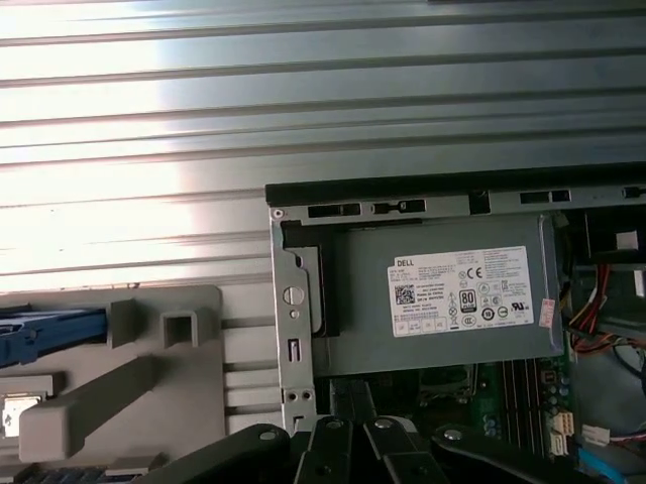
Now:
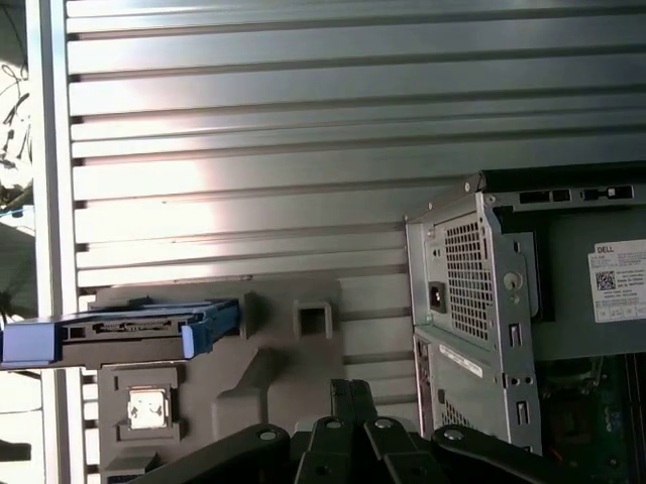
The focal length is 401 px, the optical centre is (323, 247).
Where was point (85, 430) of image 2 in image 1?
out of view
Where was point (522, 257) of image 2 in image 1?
[304, 272]
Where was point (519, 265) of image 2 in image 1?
[300, 280]
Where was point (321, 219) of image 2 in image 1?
[204, 227]
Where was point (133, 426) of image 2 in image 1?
[7, 434]
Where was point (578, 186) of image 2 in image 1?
[370, 199]
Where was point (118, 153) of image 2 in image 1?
[3, 162]
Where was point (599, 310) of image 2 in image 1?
[397, 324]
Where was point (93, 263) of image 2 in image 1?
out of view
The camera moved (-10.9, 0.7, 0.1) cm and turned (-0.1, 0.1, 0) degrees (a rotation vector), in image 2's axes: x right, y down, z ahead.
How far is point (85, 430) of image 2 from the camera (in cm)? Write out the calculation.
Same point in image 1: out of view, so can't triangulate
Depth by eye ≈ 35.5 cm
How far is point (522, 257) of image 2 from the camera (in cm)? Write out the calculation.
Same point in image 1: (304, 272)
Lens distortion: small
Corrected for the turn = (304, 272) rotated by (0.1, -0.1, 0) degrees = (303, 271)
Parallax in x = 303 - 522 = -219 px
Pixels from centre = 303 - 323 = -20 px
Depth = (focal length × move right - pixels from centre × move ahead) / parallax = (401 × (-10.9) - (-20) × 0.1) / (-219) = (-4370.9 - (-2)) / (-219) = -4368.9 / (-219) = 19.9 cm
